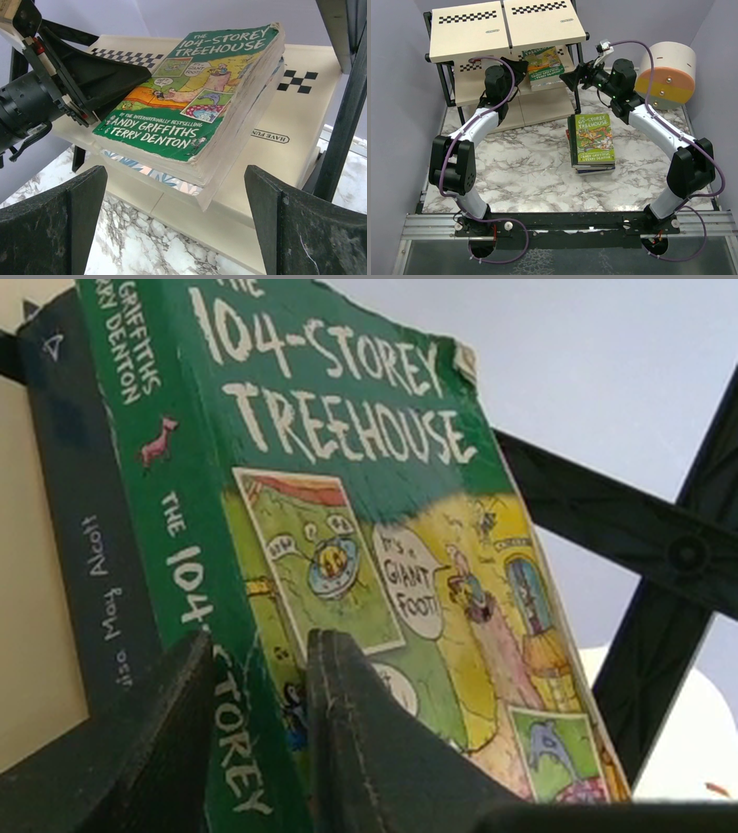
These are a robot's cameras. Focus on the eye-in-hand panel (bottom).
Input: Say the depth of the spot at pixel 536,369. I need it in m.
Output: 0.52
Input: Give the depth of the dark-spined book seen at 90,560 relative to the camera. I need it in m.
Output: 0.18
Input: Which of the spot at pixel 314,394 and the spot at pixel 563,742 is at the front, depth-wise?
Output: spot at pixel 314,394
